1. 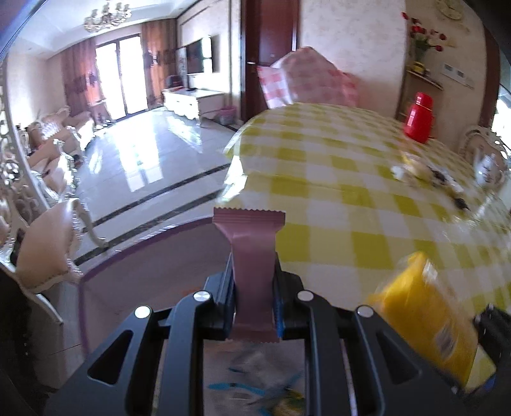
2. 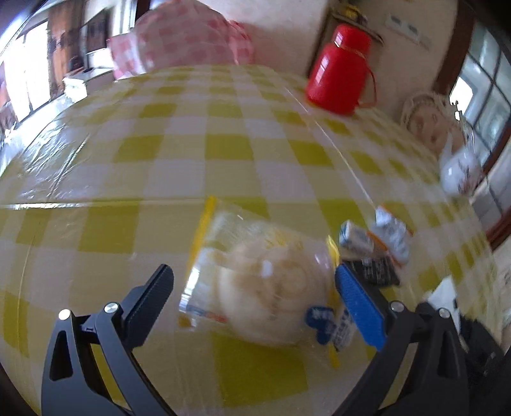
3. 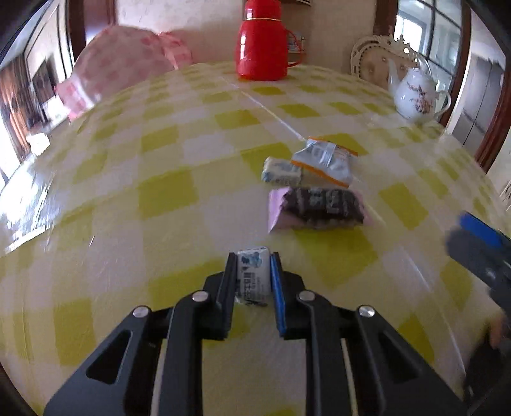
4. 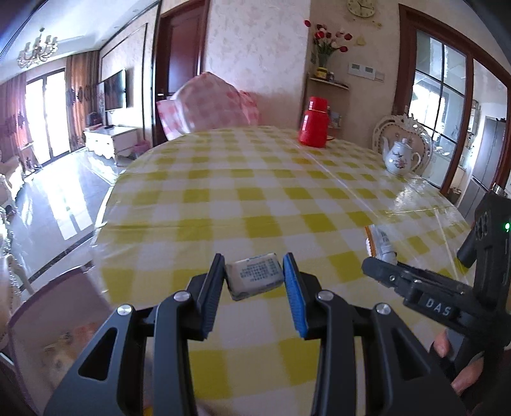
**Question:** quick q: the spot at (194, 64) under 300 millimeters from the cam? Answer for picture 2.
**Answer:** No

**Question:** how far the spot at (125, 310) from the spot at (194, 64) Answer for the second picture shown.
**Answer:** Roughly 994 millimeters in a straight line.

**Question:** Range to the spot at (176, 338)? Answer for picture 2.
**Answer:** About 98 millimeters.

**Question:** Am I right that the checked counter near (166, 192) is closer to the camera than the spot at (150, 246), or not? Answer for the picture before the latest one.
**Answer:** No

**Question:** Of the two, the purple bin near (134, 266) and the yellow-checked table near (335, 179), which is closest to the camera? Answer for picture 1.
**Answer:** The purple bin, I think.

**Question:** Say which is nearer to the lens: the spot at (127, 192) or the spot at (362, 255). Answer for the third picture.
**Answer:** The spot at (362, 255) sits closer.

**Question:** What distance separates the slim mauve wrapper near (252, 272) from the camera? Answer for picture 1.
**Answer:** Approximately 92 millimeters.

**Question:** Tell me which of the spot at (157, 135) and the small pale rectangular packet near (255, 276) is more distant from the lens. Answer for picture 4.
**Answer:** My answer is the spot at (157, 135).

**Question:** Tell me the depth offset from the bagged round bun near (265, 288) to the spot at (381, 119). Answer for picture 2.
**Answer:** 447 millimeters more distance.

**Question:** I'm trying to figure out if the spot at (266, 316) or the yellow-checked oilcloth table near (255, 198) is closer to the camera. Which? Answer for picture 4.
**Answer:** Looks like the spot at (266, 316).

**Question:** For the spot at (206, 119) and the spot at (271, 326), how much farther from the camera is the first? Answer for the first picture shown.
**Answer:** About 2834 millimeters.

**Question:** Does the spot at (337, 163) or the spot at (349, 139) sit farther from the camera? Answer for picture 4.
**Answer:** The spot at (349, 139), I'd say.

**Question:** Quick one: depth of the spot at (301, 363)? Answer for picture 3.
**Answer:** About 89 millimeters.

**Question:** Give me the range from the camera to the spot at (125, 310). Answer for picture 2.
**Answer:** About 62 millimeters from the camera.

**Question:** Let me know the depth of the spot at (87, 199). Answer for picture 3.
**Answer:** About 165 millimeters from the camera.

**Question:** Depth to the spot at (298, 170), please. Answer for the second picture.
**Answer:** 227 millimeters or so.

